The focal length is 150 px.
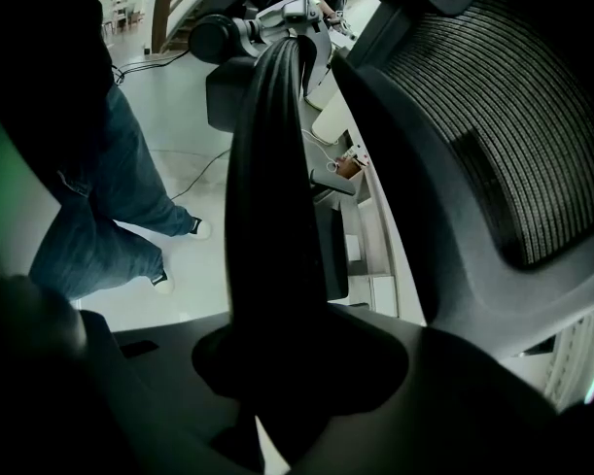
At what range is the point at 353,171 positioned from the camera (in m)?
1.115

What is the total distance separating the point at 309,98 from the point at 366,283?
73.15 inches

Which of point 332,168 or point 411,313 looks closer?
point 411,313

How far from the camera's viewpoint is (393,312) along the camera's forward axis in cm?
61.1

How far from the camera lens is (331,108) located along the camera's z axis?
1013 millimetres

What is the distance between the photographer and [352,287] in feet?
2.916

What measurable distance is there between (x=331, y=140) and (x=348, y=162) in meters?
0.360

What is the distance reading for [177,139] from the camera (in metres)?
0.661

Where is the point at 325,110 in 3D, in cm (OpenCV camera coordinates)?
(25.7, -117.1, 107.4)

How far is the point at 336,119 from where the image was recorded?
108.0cm

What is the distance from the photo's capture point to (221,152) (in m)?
0.790

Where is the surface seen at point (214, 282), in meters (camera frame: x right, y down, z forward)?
(-0.547, 0.299, 0.880)

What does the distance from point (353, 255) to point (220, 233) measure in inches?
39.13

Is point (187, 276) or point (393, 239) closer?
point (393, 239)

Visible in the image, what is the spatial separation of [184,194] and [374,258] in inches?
60.60

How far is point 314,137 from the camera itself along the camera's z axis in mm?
1205

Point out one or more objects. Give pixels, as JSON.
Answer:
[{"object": "mesh", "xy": [501, 116]}]
